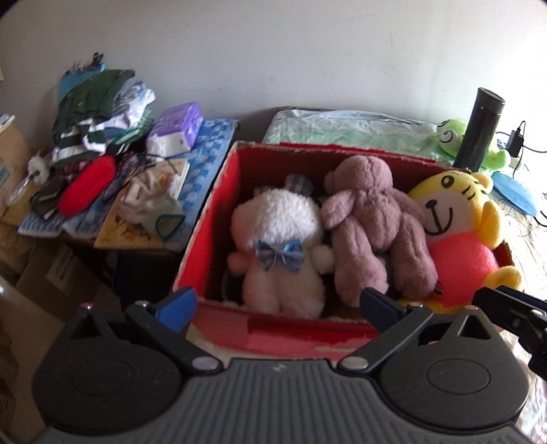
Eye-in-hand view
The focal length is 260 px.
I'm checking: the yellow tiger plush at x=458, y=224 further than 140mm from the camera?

Yes

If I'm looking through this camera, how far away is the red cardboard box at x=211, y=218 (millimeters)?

226

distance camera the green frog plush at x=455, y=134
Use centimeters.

45.0

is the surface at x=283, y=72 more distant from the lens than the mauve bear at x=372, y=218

Yes

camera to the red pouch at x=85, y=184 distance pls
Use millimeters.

408

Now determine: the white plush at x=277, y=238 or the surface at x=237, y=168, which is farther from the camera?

surface at x=237, y=168

